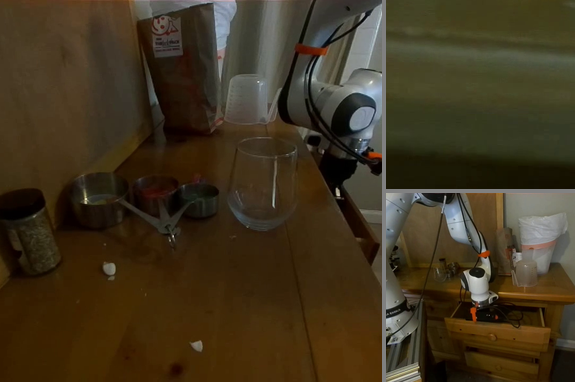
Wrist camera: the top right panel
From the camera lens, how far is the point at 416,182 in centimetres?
7.5

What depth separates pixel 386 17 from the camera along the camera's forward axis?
10.2 centimetres

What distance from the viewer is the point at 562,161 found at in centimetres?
7.0

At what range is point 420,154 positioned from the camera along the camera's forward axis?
7.4 cm

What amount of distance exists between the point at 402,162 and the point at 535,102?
0.90 inches

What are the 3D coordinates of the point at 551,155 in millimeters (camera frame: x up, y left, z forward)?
(-9, -11, 71)

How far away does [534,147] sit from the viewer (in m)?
0.07

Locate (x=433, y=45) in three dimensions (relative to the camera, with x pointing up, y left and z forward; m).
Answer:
(0.009, 0.008, 0.092)

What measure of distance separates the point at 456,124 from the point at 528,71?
18 mm

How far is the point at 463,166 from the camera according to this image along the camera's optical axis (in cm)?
7.3

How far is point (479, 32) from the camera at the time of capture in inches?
3.79

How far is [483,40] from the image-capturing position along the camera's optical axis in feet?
0.31

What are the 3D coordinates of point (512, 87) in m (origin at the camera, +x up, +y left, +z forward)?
(0.001, -0.006, 0.083)

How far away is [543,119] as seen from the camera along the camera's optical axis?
0.08m
